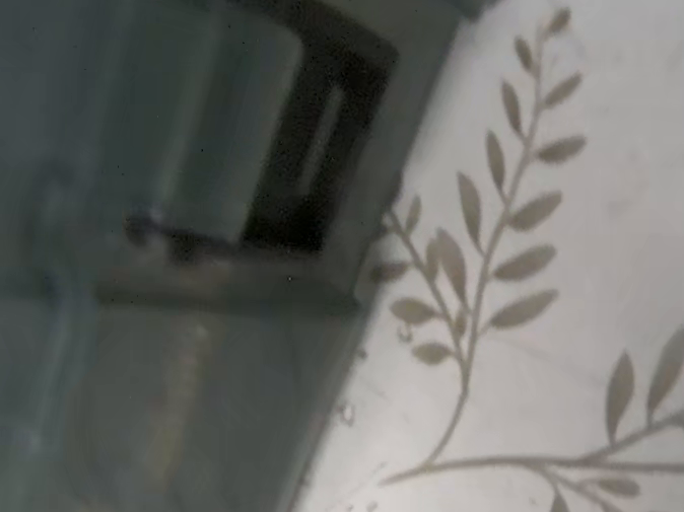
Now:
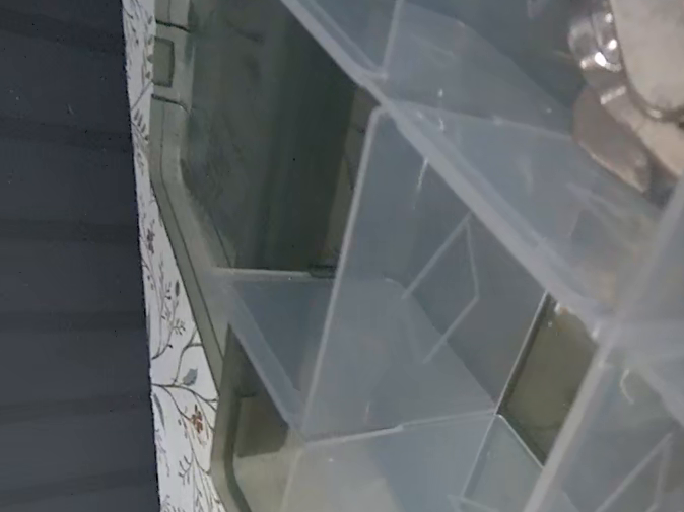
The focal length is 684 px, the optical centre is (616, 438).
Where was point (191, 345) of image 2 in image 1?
out of view
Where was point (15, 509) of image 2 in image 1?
out of view
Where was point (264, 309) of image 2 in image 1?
out of view
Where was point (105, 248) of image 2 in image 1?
out of view
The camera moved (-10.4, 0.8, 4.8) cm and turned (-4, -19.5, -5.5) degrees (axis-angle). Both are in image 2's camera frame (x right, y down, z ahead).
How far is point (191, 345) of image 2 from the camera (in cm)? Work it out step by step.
Same point in image 1: out of view, so can't triangulate
Depth ~ 37.6 cm
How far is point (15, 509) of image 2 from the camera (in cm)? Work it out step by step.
Same point in image 1: out of view, so can't triangulate
Depth ~ 47.7 cm
